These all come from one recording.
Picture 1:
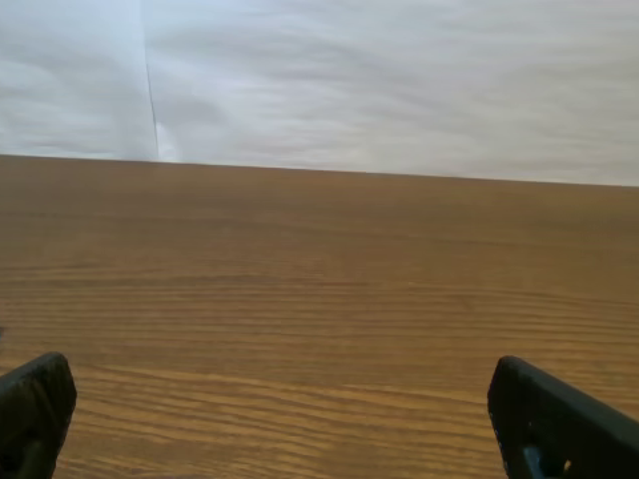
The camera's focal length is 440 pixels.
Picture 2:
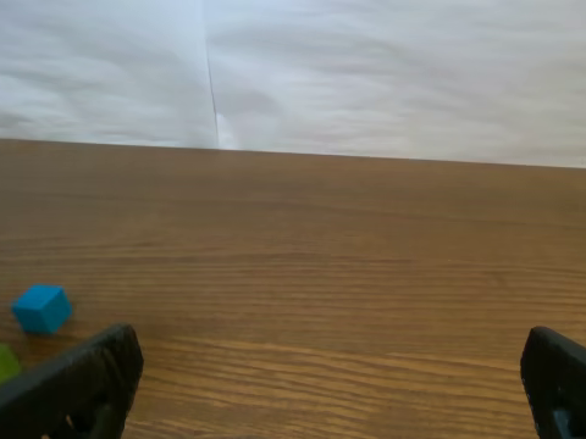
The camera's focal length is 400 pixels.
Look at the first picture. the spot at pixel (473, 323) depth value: 38 centimeters
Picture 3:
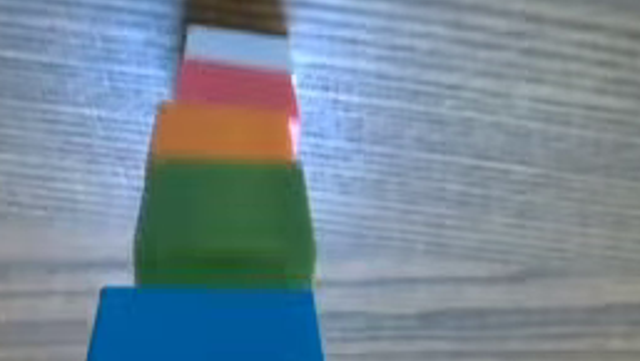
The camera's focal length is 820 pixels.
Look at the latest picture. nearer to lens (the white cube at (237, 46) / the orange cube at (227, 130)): The orange cube
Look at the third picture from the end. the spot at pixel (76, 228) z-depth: 46 centimeters
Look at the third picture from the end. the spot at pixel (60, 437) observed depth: 9 centimeters
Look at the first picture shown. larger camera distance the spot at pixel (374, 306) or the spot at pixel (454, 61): The spot at pixel (454, 61)
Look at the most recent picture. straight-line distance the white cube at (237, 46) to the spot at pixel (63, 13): 5 centimeters
